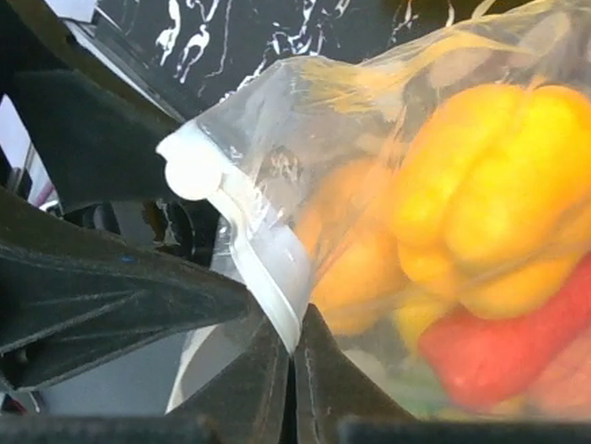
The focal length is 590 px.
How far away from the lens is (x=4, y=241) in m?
0.140

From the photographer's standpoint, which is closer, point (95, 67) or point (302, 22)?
point (95, 67)

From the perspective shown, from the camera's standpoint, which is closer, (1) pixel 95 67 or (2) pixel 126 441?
(2) pixel 126 441

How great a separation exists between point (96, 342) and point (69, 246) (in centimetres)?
4.9

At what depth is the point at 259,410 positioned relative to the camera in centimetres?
8.0

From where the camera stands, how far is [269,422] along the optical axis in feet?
0.247

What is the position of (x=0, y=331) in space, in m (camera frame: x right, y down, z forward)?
(-0.086, 0.032, 0.170)

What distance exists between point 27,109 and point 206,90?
0.325 m

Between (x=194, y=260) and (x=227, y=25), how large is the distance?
0.201m

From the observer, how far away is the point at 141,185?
0.744 feet

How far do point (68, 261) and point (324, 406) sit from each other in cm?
9.6

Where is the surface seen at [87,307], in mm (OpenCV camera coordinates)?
(-62, 25, 174)

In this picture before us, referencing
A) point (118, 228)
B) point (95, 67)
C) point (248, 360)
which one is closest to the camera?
point (248, 360)

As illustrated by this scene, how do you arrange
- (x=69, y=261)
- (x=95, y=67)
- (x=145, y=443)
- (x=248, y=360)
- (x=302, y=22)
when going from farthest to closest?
1. (x=302, y=22)
2. (x=95, y=67)
3. (x=69, y=261)
4. (x=248, y=360)
5. (x=145, y=443)

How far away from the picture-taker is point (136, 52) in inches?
22.55

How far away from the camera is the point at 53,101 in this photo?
198 mm

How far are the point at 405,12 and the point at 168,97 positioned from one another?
247 mm

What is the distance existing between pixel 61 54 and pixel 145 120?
3.3 centimetres

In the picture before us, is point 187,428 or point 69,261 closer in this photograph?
point 187,428

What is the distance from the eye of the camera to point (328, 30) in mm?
433

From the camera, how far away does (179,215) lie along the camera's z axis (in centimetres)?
42.1

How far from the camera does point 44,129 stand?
20.7 cm

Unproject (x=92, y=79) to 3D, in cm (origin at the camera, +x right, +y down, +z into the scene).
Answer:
(-6.7, -4.7, 19.6)
